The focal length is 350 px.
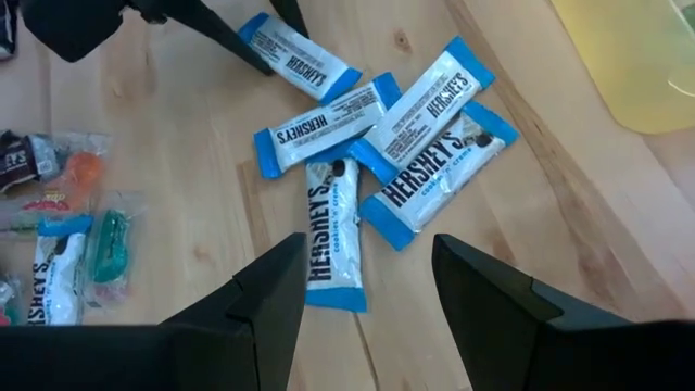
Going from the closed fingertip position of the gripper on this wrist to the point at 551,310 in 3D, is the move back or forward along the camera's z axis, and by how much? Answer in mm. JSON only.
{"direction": "back", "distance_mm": 46}

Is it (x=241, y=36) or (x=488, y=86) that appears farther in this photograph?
(x=241, y=36)

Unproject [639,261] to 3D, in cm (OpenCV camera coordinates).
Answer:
(14.0, 3.2, 16.7)

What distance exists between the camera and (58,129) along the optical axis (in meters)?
0.255

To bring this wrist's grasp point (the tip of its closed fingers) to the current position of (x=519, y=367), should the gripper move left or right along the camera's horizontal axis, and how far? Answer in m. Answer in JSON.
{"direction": "right", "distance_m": 0.022}

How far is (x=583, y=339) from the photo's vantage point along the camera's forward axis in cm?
5.2

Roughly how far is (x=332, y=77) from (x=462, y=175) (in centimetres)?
9.8

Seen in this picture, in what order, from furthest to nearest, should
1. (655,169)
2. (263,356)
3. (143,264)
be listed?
1. (143,264)
2. (655,169)
3. (263,356)

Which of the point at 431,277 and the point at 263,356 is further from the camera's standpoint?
the point at 431,277

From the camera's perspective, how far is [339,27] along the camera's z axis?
0.789ft

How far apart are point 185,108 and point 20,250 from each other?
136mm

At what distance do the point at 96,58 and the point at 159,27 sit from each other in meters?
0.055

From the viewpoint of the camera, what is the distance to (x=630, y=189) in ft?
0.583

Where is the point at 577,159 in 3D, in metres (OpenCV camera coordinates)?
(0.123, -0.019, 0.187)

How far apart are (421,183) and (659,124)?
11.9 centimetres

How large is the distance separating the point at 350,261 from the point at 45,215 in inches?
7.26

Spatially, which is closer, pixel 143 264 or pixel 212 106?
pixel 143 264

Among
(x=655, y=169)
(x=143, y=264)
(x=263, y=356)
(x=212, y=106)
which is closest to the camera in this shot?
(x=263, y=356)

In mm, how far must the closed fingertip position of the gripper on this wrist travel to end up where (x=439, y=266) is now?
18

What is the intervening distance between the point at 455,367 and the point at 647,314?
90 mm

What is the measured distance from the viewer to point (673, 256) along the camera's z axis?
0.165 meters

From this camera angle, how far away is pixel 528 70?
0.208 metres

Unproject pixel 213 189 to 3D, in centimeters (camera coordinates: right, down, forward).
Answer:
(-8.2, -0.3, 21.8)

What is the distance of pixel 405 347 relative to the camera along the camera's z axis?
0.565 feet

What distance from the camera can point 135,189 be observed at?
8.96 inches

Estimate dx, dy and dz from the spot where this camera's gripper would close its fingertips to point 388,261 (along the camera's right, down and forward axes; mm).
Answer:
(12, 17, 78)

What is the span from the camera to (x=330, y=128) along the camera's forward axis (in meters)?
0.205
